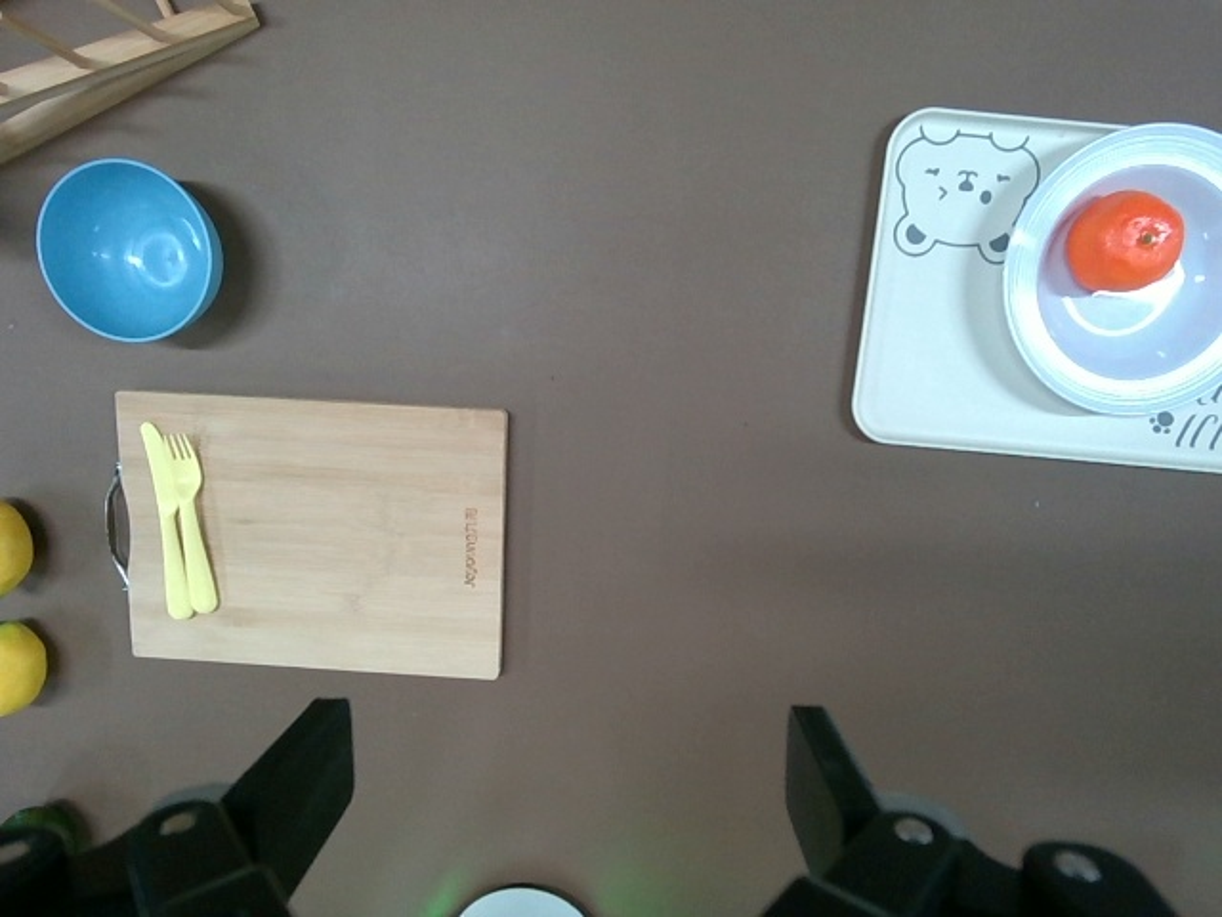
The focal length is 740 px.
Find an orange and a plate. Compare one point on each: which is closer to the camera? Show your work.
Orange: at (1127, 239), depth ≈ 53.7 cm
Plate: at (1138, 352), depth ≈ 60.8 cm
Depths: 53.7 < 60.8
Closer to the camera: orange
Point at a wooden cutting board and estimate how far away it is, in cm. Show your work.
Location: (354, 516)
Edges: (127, 525), (503, 545)
Span in pixels = √((503 - 127)² + (545 - 525)²) = 377 px
Real span ≈ 32.7 cm
Distance from the camera = focal length · real span / span in pixels = 740 · 32.7 / 377 = 64.2 cm
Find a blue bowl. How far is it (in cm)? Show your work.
Location: (128, 247)
Edges: (66, 311), (186, 191)
Span in pixels = √((186 - 66)² + (311 - 191)²) = 170 px
Real span ≈ 13.4 cm
Distance from the camera = focal length · real span / span in pixels = 740 · 13.4 / 170 = 58.3 cm
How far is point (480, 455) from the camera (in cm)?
62.1
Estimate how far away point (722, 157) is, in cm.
59.1
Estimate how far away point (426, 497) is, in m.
0.628
